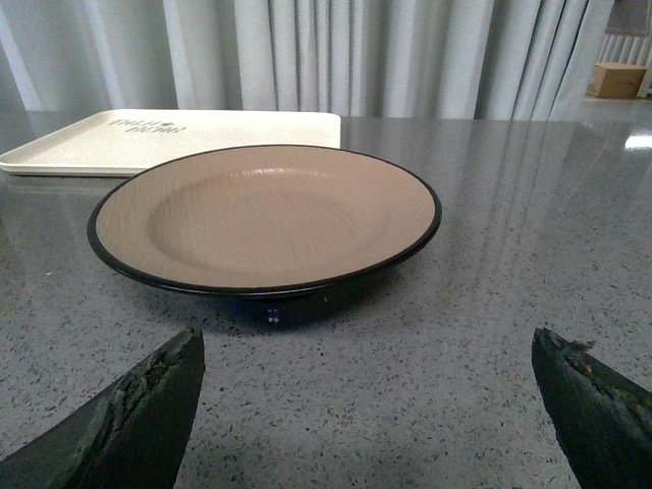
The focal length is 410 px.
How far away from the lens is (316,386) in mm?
198

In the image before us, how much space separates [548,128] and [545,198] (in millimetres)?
316

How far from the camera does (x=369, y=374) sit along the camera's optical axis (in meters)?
0.205

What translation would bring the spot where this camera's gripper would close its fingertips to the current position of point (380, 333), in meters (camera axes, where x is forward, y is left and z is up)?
(0.130, -0.023, -0.025)

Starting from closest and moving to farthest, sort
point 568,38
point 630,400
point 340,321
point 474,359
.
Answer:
point 630,400, point 474,359, point 340,321, point 568,38

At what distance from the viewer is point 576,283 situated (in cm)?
27.8

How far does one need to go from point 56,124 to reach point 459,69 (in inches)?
25.93

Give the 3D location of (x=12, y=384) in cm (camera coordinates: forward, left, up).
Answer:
(19.6, 15.3, -6.6)

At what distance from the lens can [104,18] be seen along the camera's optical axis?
0.634m

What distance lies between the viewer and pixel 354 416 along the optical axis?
0.183 meters

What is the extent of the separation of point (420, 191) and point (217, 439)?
8.01 inches

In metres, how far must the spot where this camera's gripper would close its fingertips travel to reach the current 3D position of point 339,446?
0.093

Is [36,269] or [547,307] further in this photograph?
[36,269]

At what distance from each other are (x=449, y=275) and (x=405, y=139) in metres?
0.361

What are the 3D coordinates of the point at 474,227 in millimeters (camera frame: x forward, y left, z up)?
(348, -127, 19)

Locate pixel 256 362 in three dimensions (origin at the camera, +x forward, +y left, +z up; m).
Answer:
(0.210, 0.036, -0.059)

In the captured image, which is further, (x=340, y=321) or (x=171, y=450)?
(x=340, y=321)

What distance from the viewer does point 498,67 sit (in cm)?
66.6

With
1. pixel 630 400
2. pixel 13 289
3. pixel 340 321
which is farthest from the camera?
pixel 13 289

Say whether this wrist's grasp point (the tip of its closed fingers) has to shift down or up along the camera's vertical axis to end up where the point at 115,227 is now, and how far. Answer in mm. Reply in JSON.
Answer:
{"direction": "up", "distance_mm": 36}

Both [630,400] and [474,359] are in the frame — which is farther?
[474,359]

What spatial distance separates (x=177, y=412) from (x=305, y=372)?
0.125 metres

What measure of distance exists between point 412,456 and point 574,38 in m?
0.709

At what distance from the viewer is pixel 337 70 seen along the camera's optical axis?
66.3cm

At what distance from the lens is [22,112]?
70.4 cm

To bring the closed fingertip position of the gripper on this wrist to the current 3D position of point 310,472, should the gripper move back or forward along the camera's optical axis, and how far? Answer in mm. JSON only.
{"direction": "forward", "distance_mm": 61}

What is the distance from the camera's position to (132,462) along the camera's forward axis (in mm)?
71
